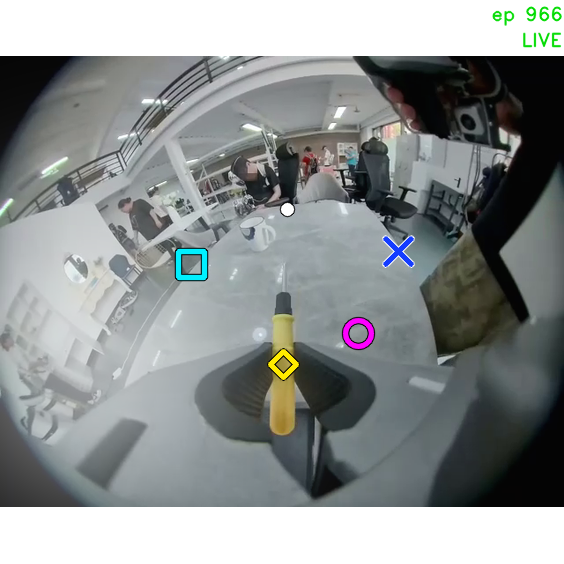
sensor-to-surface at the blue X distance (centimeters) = 31
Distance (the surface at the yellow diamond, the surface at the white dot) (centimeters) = 70
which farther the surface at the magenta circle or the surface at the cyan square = surface at the cyan square
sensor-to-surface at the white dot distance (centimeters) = 65
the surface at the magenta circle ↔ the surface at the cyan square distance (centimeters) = 257
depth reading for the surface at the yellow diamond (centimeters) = 9
